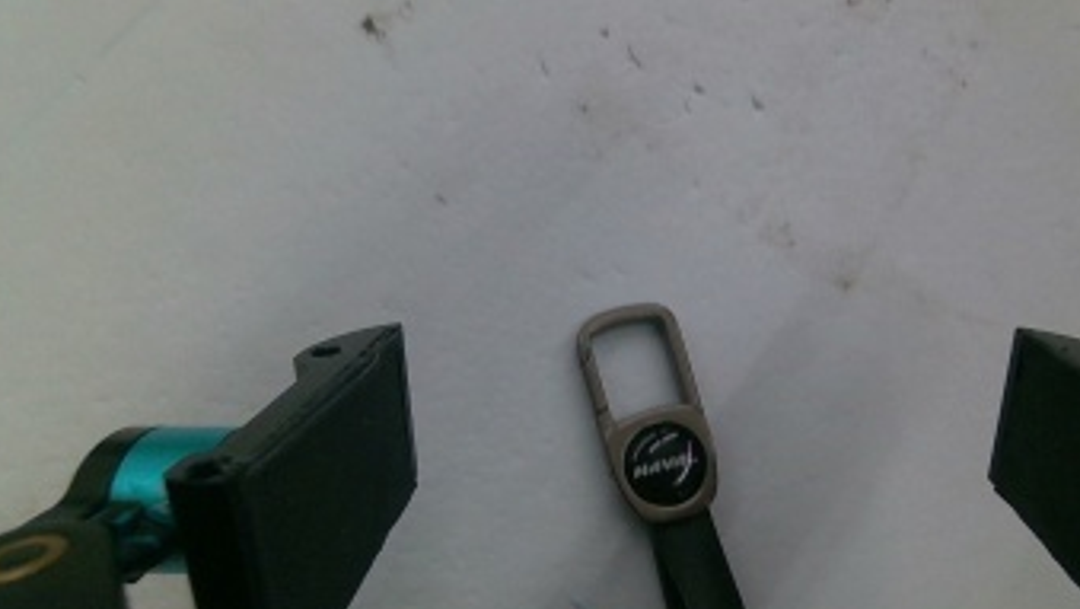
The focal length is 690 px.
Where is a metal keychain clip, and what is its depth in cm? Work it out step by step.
Pixel: (661, 441)
Endpoints: (619, 311), (680, 519)
Apparent size = sqrt((680 - 619)^2 + (519 - 311)^2) = 217 px
True size ≈ 4.3 cm
Depth = focal length * true size / apparent size = 690 * 4.3 / 217 = 13.7 cm
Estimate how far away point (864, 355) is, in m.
0.151
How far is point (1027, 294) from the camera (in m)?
0.158
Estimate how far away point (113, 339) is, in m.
0.133
